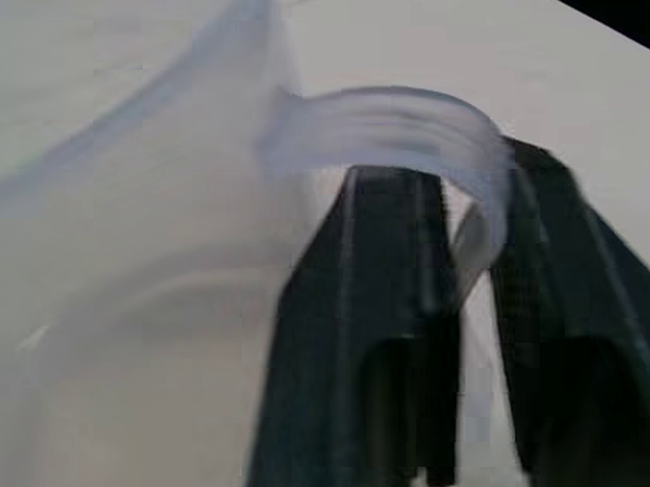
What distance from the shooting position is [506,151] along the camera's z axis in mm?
74

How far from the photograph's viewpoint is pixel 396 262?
0.063m

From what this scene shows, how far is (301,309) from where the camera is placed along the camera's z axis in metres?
0.064

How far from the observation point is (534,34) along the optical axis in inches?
9.22

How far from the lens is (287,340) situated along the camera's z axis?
62 millimetres

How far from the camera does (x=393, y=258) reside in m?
0.063

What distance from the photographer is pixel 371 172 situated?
0.235 ft

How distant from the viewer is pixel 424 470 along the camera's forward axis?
7.0cm

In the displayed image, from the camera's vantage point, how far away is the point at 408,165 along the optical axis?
72mm
